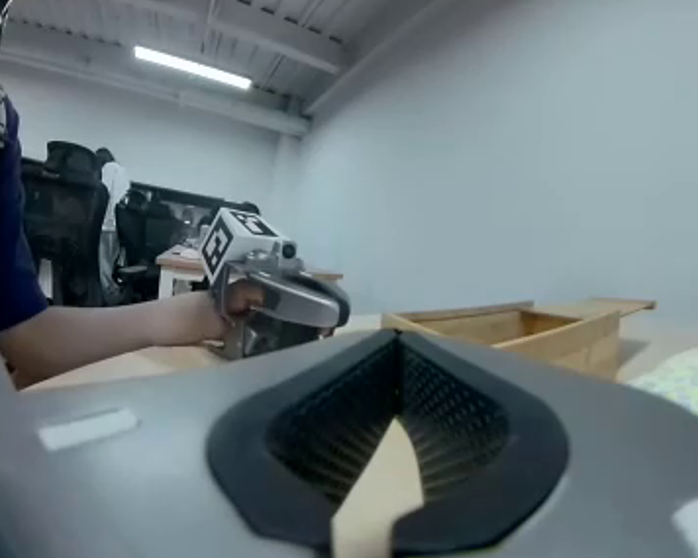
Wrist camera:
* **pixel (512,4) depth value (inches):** 36.0
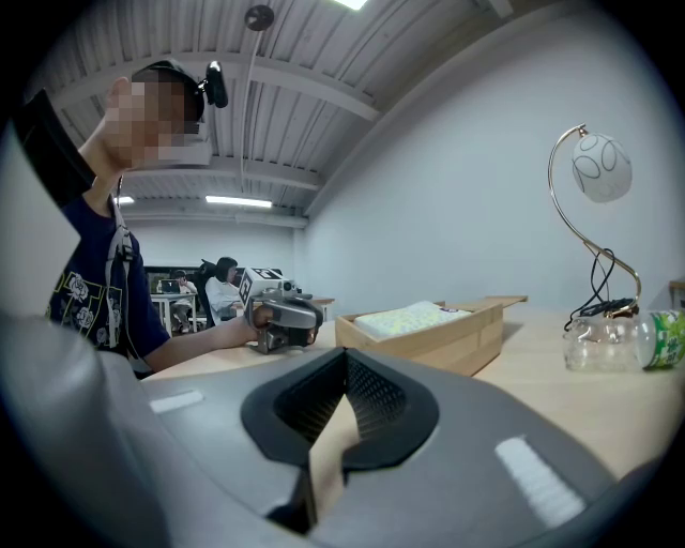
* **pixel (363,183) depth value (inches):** 69.2
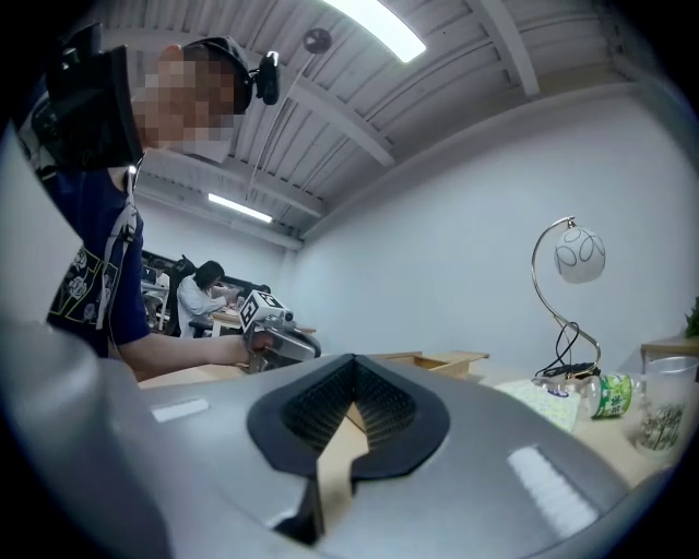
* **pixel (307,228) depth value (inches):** 131.7
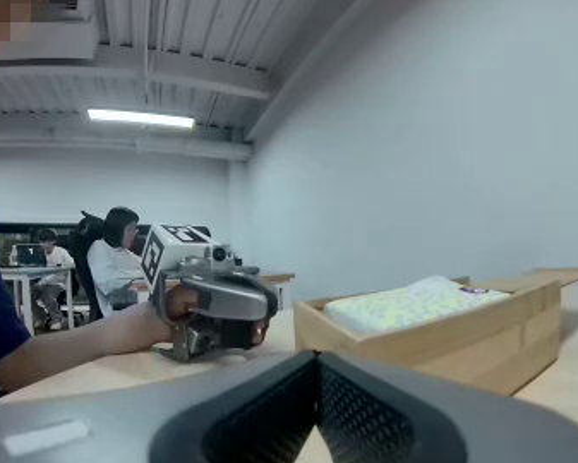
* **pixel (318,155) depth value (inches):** 79.5
